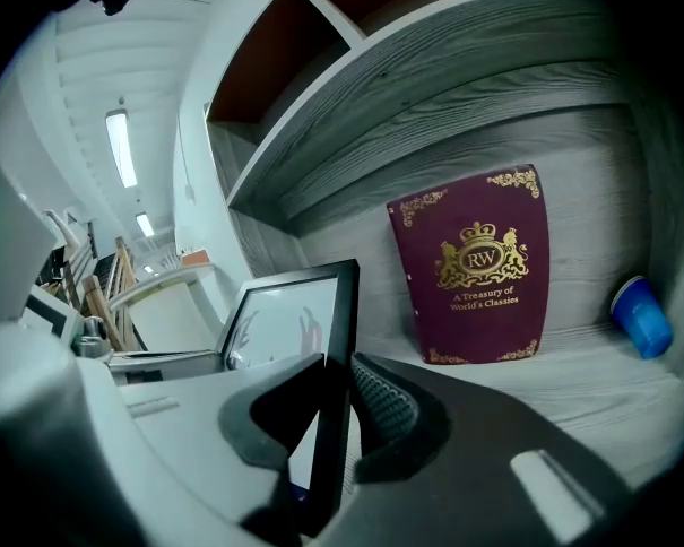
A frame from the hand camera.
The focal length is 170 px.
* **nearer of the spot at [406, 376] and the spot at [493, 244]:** The spot at [406, 376]
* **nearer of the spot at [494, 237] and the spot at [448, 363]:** The spot at [494, 237]
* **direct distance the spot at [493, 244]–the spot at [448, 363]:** 16 cm
